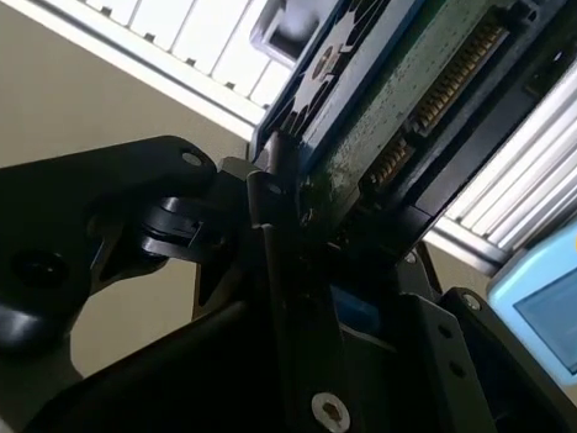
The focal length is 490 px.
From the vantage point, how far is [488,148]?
4.03 inches

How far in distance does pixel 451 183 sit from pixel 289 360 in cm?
5.7

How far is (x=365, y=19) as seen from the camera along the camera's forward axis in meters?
0.15

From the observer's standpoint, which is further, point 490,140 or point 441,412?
point 490,140

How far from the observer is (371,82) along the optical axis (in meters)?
0.13

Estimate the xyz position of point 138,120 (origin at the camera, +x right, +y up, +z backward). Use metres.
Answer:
(-0.407, 0.262, -1.327)

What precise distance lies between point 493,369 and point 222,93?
15.38 inches

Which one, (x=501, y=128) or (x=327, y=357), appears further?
(x=501, y=128)

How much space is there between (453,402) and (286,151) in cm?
8.9

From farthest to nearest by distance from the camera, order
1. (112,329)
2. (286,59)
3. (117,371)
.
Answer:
1. (112,329)
2. (286,59)
3. (117,371)

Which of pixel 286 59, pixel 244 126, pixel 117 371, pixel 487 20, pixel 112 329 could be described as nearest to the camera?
pixel 117 371

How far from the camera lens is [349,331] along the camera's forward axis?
0.10m

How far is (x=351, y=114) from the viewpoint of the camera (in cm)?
12.9

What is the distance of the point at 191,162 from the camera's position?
4.38 inches

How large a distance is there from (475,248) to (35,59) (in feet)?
3.93

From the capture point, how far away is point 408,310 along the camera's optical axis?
103 millimetres

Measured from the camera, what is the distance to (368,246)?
0.12m

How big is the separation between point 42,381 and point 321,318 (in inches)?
1.71

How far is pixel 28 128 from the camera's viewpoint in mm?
1365

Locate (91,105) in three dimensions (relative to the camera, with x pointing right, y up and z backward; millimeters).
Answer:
(-528, 299, -1310)

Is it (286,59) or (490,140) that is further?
(286,59)

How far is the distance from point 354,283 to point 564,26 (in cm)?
7.0

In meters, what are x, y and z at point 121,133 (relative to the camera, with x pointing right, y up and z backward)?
(-0.462, 0.229, -1.353)
